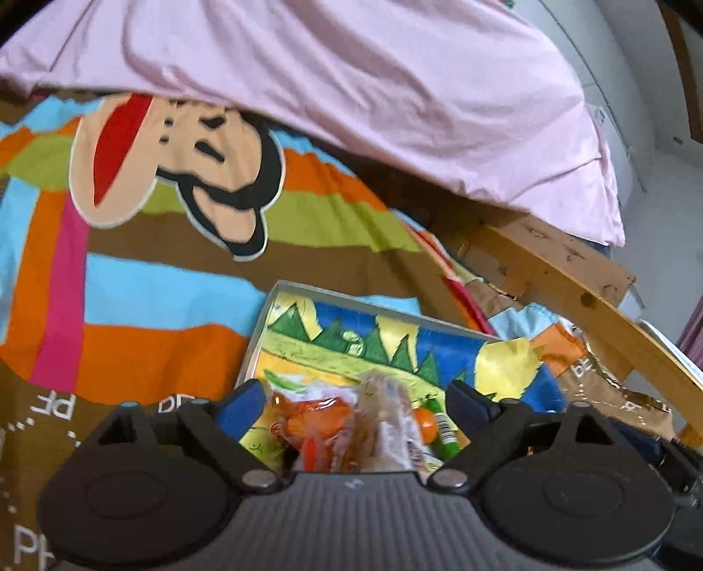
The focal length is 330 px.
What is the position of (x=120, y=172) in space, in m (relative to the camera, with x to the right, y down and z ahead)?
(-0.255, -0.143, 0.264)

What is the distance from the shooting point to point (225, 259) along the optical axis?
12.34 inches

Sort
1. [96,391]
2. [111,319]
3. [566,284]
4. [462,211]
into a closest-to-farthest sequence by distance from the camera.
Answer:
[96,391]
[111,319]
[566,284]
[462,211]

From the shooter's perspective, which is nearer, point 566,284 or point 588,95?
point 566,284

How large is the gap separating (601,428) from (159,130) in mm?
484

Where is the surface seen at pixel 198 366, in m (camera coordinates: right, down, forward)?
(-0.125, 0.049, 0.236)

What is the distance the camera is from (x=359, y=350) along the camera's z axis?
345 millimetres

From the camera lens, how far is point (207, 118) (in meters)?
0.368

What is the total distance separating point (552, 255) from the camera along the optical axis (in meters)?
0.533

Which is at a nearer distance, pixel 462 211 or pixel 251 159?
pixel 251 159

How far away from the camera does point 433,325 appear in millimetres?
382

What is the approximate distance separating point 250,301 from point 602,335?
516mm

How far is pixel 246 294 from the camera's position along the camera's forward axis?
12.37 inches

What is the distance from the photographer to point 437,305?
420 millimetres

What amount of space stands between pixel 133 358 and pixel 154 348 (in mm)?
21

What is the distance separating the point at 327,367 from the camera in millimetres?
307

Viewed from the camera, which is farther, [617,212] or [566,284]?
[617,212]

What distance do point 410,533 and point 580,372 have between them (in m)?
0.457

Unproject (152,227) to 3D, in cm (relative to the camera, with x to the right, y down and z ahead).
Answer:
(-20.0, -7.6, 26.9)

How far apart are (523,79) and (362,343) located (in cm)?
60.9

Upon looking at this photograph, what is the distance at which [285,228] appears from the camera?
382 mm

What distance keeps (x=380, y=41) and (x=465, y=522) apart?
0.613 m

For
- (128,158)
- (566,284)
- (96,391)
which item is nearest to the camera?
(96,391)
